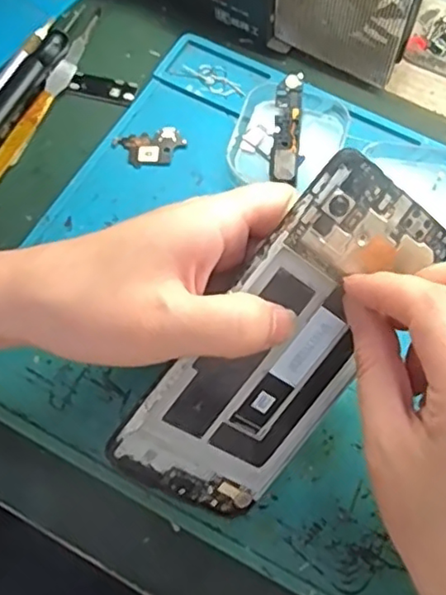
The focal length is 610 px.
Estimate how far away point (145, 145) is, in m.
0.361
